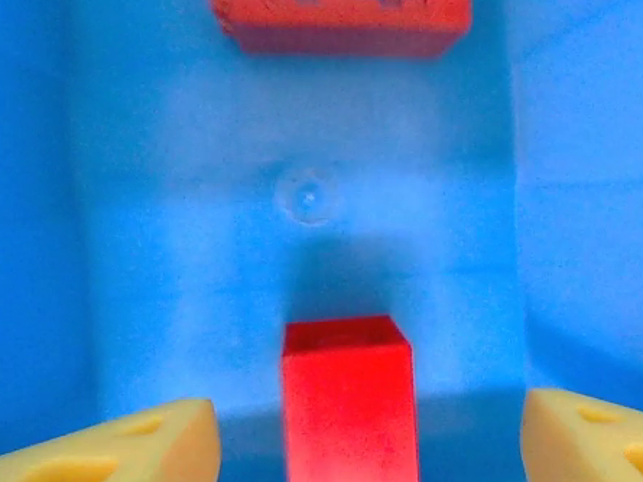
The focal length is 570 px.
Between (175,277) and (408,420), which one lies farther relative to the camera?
(175,277)

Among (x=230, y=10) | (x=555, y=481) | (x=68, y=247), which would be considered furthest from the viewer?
(x=68, y=247)

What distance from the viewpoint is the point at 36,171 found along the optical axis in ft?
0.465

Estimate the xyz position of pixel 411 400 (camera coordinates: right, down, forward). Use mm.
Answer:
(21, 38, 135)

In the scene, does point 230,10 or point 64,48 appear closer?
point 230,10

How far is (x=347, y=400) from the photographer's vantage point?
0.135 metres

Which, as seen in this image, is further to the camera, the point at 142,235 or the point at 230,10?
the point at 142,235

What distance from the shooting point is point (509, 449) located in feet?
0.561

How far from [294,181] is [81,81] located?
6.4 centimetres

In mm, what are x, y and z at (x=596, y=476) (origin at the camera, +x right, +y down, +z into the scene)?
(32, 28, 65)

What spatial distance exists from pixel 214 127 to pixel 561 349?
11.3 centimetres

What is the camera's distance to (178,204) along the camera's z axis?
0.162m

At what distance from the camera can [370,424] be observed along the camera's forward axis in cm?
13.6

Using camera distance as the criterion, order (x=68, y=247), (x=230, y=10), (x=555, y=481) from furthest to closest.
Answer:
(x=68, y=247), (x=230, y=10), (x=555, y=481)

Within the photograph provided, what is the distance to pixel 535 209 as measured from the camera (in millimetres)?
154

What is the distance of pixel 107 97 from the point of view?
0.157 metres

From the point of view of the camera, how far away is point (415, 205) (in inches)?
6.53

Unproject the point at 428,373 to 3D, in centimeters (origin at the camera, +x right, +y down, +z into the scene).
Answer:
(3.2, 4.0, 17.1)

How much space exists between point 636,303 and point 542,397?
42 millimetres

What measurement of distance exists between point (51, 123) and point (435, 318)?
0.118m

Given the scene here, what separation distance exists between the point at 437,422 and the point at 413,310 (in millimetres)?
35

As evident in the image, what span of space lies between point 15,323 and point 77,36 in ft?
0.257

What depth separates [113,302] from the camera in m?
0.163
